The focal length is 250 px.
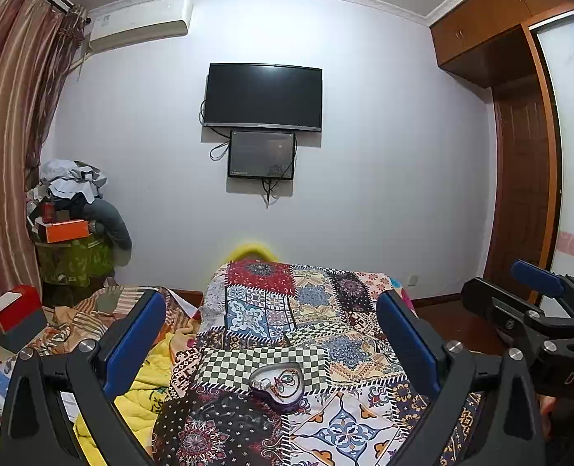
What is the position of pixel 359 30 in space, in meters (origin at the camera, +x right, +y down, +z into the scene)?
(0.577, -1.496, 1.390)

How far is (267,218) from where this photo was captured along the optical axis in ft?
5.260

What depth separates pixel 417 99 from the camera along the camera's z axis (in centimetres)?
154.3

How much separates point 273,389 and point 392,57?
2.092 m

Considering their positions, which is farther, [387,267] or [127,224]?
[387,267]

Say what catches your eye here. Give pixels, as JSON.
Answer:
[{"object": "soft patchwork quilt", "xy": [335, 441]}]

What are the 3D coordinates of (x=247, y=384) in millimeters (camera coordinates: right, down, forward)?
(-70, 284, 408)

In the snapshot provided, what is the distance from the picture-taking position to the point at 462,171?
5.579 ft

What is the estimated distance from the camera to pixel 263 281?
2.819ft

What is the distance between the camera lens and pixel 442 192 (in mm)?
1712

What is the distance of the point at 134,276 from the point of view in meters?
1.571

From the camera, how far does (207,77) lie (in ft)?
4.479

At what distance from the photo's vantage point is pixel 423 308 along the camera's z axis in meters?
1.893

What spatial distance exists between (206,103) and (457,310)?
8.353 ft

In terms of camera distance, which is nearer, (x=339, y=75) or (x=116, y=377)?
(x=116, y=377)

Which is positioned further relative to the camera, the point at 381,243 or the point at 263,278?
the point at 381,243

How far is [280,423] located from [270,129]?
145.8cm

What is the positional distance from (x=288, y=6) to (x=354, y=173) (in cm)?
135.4
